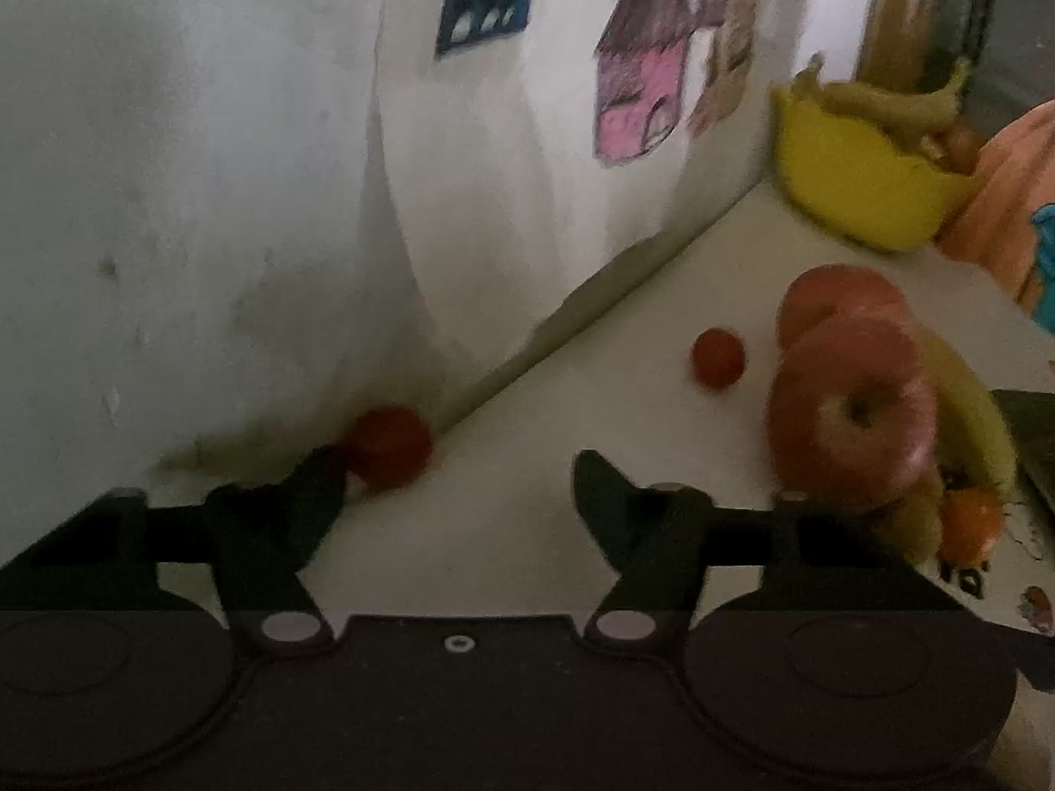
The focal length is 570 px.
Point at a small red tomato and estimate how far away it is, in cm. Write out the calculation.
Position in the image: (388, 445)
Opposite edges: (355, 476), (420, 417)
Size in pixels = √((420 - 355)² + (476 - 417)²) = 88 px
Real size ≈ 2.6 cm
Distance from the camera = focal length × real size / size in pixels = 570 × 2.6 / 88 = 16.8 cm
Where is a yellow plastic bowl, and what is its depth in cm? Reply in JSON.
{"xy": [850, 180], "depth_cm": 37.3}
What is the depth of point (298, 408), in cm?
14.4
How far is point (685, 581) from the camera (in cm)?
7.0
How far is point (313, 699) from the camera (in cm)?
4.7
